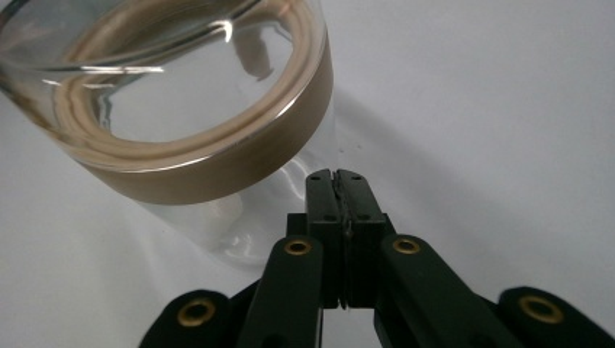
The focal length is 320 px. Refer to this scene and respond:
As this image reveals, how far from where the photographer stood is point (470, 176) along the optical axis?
156 mm

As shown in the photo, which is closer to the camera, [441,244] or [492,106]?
[441,244]

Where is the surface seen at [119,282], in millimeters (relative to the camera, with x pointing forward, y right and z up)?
(152, -91, -53)

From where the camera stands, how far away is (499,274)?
0.435ft

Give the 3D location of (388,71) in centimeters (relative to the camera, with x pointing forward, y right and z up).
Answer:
(19.8, 5.1, 6.4)

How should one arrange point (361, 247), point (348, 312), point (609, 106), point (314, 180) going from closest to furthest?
point (361, 247) → point (314, 180) → point (348, 312) → point (609, 106)

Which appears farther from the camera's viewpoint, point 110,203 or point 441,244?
point 110,203

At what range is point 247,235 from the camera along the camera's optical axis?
0.507 feet

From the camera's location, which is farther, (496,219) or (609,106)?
(609,106)

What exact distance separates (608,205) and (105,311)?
235 mm

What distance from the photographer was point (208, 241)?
155 millimetres

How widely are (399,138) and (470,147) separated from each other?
0.119 feet

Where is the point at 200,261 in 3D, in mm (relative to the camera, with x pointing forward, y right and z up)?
(152, -51, -42)

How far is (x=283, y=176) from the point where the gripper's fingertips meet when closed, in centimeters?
6.1

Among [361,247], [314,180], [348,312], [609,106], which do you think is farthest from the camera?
[609,106]

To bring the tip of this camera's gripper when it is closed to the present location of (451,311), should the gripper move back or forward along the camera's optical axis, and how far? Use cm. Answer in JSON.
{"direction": "back", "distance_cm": 6.1}

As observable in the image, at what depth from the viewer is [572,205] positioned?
0.143 meters

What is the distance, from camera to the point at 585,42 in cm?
19.0

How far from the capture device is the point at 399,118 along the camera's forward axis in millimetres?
179

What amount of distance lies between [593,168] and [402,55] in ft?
0.389

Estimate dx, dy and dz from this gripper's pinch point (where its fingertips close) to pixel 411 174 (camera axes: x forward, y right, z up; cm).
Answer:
(4.9, 4.4, 0.6)

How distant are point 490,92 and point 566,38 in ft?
0.220

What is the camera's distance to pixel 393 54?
205mm

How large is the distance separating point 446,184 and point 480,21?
0.428 ft

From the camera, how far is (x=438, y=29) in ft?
0.693

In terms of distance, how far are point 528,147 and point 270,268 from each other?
0.519 feet

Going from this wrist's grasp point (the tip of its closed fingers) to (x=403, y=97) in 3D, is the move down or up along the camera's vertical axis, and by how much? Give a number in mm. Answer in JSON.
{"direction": "up", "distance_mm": 51}
